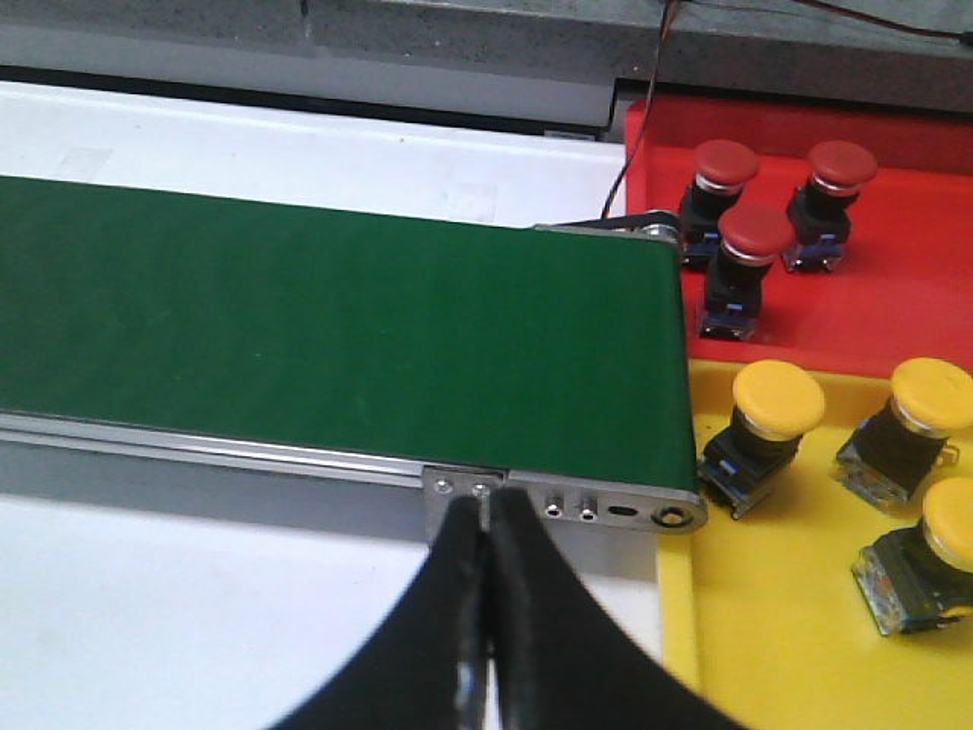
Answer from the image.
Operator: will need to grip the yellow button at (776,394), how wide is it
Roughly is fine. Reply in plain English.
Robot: roughly 4 cm
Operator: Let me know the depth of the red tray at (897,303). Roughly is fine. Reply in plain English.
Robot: 46 cm from the camera.
